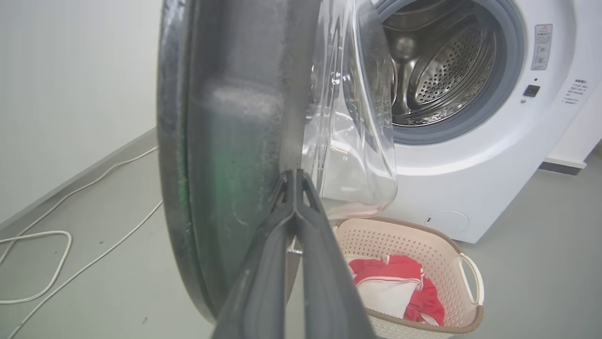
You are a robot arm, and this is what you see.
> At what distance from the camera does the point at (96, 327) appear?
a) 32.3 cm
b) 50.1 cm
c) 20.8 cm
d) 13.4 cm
b)
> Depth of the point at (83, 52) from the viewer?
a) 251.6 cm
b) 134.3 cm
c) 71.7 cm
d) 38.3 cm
c)
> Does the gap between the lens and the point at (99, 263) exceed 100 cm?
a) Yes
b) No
b)
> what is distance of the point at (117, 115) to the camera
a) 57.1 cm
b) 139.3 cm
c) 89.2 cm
c)
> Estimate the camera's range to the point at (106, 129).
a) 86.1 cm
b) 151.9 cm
a)
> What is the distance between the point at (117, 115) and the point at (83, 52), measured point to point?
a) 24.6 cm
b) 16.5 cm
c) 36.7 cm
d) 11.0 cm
a)
